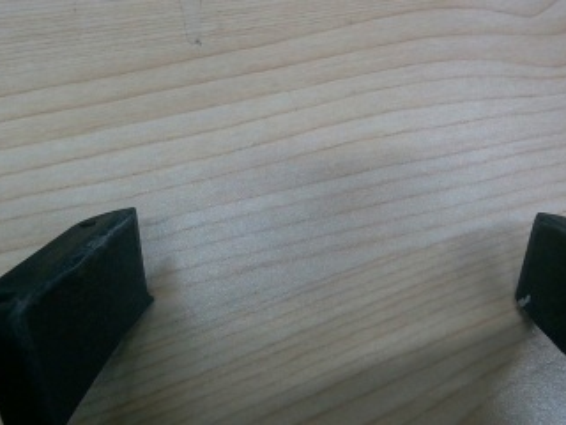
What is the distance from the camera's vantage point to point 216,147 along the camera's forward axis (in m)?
0.115

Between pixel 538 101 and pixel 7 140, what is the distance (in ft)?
0.544

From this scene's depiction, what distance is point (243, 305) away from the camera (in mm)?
97

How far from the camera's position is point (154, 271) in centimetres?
10.1

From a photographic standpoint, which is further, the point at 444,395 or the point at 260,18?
the point at 260,18

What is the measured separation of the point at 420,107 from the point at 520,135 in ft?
0.103

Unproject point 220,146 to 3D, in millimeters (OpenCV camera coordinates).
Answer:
(-19, -20, 116)

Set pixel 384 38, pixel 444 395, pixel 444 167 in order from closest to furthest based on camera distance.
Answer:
pixel 444 395 → pixel 444 167 → pixel 384 38

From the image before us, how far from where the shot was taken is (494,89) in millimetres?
122

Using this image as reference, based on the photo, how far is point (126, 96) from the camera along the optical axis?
0.124 m

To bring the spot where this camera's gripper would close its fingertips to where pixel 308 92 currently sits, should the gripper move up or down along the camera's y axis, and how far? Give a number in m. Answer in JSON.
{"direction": "up", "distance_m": 0.046}

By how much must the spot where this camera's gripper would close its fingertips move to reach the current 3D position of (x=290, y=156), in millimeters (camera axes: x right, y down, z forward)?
(-11, -24, 0)

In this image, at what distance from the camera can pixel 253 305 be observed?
9.7 cm

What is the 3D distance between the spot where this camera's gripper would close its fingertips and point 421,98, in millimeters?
54

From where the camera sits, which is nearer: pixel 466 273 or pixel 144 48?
pixel 466 273

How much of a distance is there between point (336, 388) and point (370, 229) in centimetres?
4.1

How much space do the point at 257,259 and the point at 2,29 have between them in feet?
0.410

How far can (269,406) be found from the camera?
3.44 inches

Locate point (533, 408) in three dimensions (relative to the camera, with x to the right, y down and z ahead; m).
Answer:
(0.058, 0.045, 0.086)

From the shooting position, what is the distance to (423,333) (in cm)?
9.3

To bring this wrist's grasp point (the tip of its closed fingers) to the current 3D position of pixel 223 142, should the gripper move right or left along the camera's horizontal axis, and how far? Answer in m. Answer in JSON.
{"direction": "left", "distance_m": 0.031}

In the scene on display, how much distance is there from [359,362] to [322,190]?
0.046 m

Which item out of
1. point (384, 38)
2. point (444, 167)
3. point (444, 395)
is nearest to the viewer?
point (444, 395)

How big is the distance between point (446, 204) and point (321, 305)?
4.6cm

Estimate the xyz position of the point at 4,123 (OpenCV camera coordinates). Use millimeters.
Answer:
(-86, -28, 121)

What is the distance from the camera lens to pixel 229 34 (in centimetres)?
13.4

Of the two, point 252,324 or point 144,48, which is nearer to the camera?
point 252,324
